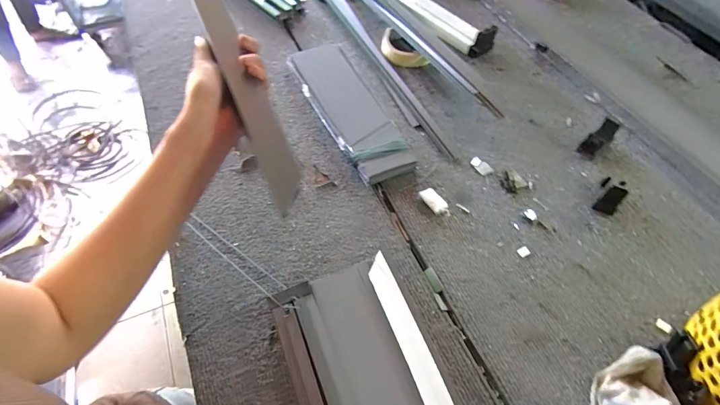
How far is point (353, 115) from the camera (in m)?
0.540
